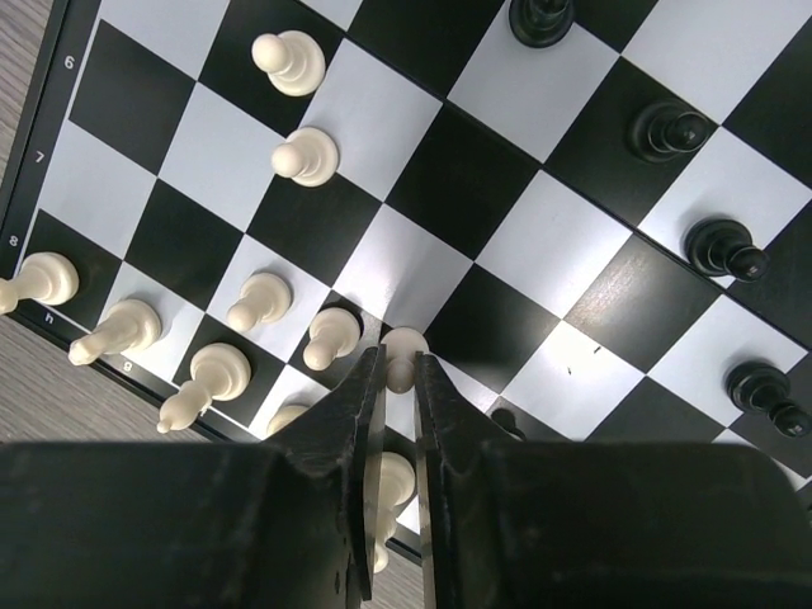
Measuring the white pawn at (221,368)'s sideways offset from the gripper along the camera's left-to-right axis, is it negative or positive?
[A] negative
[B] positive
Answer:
A
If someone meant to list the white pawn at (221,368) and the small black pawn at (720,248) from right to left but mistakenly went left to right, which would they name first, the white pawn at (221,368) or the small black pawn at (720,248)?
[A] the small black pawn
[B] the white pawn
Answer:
B
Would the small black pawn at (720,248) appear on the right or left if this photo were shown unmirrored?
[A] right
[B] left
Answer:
A
